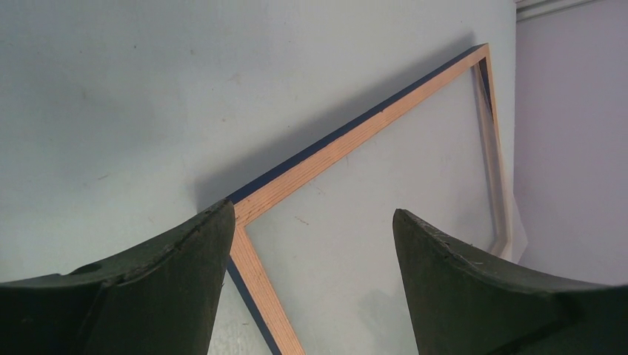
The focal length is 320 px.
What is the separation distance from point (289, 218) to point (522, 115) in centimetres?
58.3

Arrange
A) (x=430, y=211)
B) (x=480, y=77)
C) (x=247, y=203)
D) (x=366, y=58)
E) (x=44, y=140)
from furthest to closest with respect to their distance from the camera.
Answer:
(x=480, y=77) → (x=430, y=211) → (x=366, y=58) → (x=247, y=203) → (x=44, y=140)

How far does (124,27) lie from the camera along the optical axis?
15.1cm

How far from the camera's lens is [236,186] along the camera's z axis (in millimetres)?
197

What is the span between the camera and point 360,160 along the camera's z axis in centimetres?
27.8

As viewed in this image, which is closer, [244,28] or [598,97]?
[244,28]

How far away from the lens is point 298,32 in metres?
0.223

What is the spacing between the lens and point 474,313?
0.241ft

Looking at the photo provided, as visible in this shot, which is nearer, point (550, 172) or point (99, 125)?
point (99, 125)

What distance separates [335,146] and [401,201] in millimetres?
133

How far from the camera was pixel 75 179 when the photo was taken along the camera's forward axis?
0.462 ft

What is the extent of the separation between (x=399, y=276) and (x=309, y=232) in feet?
0.479

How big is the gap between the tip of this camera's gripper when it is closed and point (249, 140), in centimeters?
7.8

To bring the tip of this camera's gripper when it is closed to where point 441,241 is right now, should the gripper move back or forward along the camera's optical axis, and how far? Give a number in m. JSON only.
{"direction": "back", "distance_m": 0.050}

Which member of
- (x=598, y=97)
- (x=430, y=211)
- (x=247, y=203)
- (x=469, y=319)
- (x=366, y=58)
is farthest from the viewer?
(x=598, y=97)

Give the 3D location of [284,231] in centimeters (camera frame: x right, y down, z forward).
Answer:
(-2.2, 3.7, 22.5)

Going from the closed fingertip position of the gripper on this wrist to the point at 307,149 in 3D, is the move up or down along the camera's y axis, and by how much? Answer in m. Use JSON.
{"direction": "up", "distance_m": 0.039}

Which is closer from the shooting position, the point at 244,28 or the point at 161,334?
the point at 161,334

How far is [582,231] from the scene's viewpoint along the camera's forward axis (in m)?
0.571

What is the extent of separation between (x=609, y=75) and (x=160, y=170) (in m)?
0.681

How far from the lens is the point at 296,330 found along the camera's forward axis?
0.238m

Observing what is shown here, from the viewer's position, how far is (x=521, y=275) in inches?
2.81

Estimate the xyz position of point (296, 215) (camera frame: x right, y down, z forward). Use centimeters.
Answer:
(-1.4, 2.7, 23.2)

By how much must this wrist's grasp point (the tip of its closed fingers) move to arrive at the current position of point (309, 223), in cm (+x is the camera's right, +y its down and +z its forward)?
(-0.3, 1.6, 9.2)

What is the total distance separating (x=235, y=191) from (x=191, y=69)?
74 millimetres

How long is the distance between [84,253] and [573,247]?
737 millimetres

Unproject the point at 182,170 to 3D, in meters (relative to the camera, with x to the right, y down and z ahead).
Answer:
(-0.073, -0.005, 0.173)
